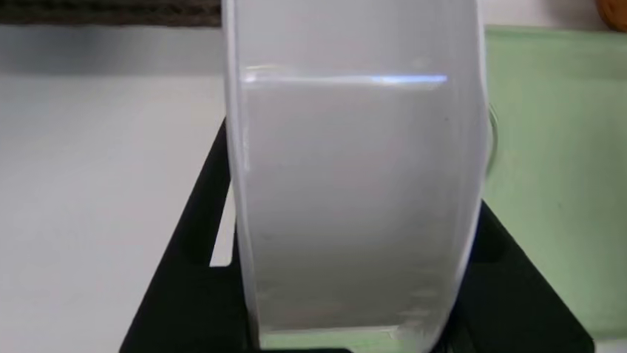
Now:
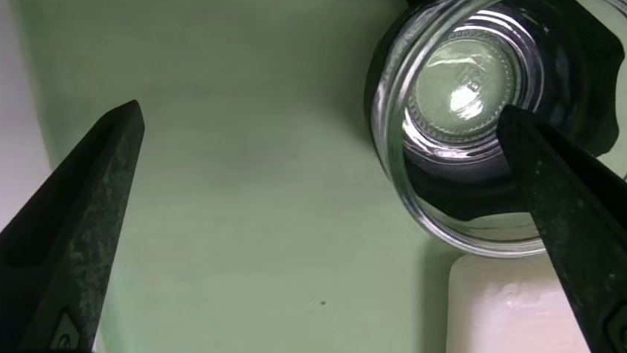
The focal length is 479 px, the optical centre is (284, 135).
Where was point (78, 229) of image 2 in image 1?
on the gripper
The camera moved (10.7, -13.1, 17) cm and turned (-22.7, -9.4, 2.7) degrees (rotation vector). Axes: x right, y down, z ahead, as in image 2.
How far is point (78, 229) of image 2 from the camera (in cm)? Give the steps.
Match in image 1: it moves with the camera, so can't triangulate
Depth ≈ 8.2 cm
